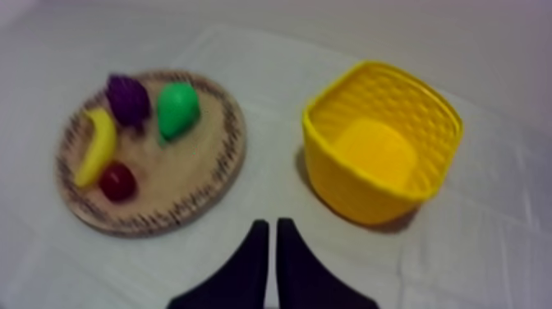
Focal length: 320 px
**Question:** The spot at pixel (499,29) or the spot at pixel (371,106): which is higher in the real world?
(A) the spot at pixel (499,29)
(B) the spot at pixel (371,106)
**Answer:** A

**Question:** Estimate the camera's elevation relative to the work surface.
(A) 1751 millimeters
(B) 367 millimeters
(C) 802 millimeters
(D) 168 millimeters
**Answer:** B

